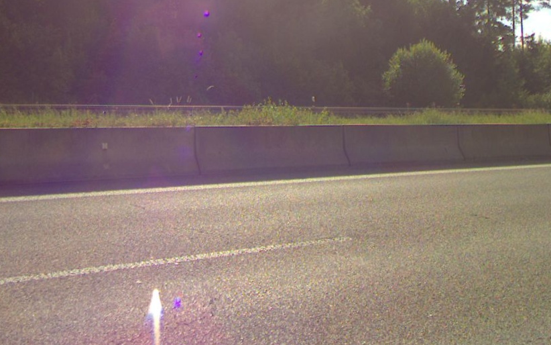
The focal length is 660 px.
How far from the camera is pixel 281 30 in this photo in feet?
191

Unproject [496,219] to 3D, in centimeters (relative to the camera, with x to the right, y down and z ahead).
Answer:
(259, 51, 837)

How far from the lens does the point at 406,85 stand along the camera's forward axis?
56486 mm

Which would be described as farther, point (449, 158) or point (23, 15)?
point (23, 15)

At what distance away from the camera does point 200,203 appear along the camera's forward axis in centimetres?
861

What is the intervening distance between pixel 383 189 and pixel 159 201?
3.57 m

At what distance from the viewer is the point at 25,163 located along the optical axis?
975 centimetres

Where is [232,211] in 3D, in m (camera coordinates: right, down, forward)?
(-0.53, 0.45, 8.05)

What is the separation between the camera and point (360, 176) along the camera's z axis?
11.7 meters

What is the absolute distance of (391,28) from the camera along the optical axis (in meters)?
75.8

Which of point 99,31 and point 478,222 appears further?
point 99,31

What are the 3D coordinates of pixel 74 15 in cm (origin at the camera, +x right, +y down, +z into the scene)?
(-1535, -1140, 4828)

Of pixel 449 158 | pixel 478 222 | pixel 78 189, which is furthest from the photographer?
pixel 449 158

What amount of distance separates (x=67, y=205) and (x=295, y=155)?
571 centimetres

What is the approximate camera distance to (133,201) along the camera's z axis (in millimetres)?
8380

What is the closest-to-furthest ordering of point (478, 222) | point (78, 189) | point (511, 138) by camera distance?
1. point (478, 222)
2. point (78, 189)
3. point (511, 138)

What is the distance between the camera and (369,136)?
1426 centimetres

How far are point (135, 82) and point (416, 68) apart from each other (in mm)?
25144

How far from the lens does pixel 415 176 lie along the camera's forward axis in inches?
472

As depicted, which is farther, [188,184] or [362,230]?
[188,184]

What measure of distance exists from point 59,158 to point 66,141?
0.88 feet

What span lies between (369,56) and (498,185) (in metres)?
62.4

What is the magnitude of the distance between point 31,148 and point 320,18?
55865 mm
